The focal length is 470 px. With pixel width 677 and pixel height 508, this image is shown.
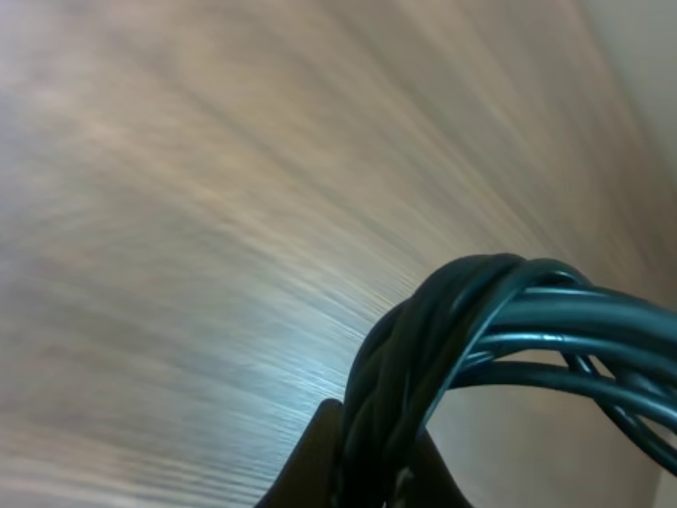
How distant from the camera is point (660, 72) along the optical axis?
512 millimetres

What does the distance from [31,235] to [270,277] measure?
12.2cm

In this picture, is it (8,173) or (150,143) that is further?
(150,143)

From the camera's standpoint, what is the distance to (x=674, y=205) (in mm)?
664

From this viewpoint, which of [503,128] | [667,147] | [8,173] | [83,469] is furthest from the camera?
[667,147]

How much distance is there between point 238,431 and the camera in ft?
0.939

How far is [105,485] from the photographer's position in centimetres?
24.6

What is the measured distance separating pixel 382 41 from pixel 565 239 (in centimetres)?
29.8

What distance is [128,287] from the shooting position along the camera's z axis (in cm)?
24.6

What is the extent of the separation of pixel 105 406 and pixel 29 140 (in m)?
0.132

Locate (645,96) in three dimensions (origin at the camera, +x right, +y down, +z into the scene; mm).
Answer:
(376, -193, 551)

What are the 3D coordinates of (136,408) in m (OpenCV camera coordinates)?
(-0.105, 0.081, 0.252)

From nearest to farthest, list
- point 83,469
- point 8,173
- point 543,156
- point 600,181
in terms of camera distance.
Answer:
point 8,173, point 83,469, point 543,156, point 600,181

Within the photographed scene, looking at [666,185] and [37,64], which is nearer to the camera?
[37,64]

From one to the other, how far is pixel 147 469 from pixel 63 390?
63mm

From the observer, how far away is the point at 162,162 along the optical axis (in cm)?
25.0

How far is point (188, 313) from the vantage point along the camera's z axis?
0.866 feet

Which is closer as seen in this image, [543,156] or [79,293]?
[79,293]

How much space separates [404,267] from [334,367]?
9.1 centimetres

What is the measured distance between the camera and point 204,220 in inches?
10.45

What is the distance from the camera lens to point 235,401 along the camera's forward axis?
0.932 feet

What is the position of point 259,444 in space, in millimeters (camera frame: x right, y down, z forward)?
(-48, 119, 295)

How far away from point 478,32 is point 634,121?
314 mm
